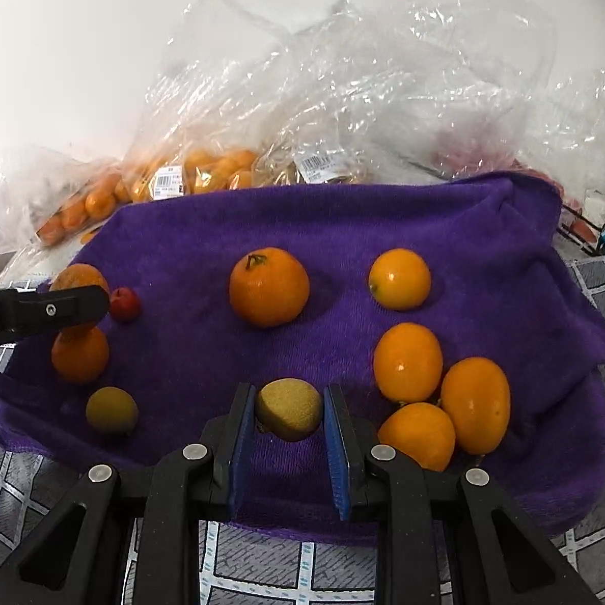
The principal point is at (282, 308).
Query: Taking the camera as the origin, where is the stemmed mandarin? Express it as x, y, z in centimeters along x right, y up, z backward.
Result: (-1.0, 1.3, -15.6)
